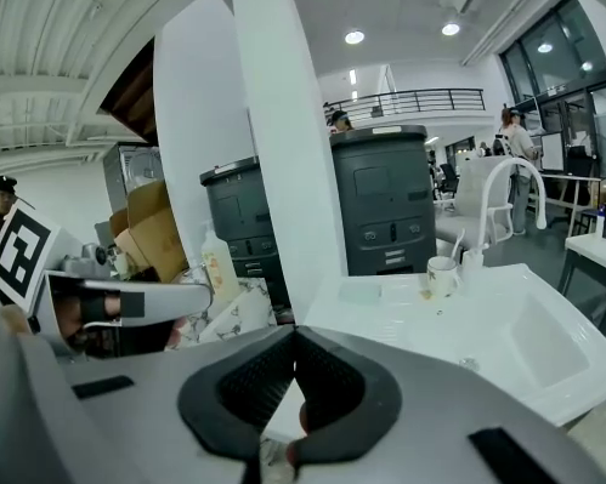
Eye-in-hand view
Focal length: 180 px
Guess how far the point at (337,85) is from the lens. In inches, please. Answer in JSON.

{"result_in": 187.5}

Estimate the distance that separates the point at (389,121) and the point at (217,288). In inches, please. Answer in JSON.

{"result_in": 254.1}

Which one is deeper in the image, the point at (140,227) or the point at (217,288)? Answer in JSON.

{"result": "point at (140,227)"}

What depth would a depth sensor at the camera report for the point at (183,169), in inches? Answer in JSON.

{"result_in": 41.7}

Can you tell how far the point at (171,106) is from the camera, in inches? Answer in JSON.

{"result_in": 35.8}

I need to know which is nearer the camera, the point at (389,121) or the point at (381,249). Answer in JSON.

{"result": "point at (381,249)"}

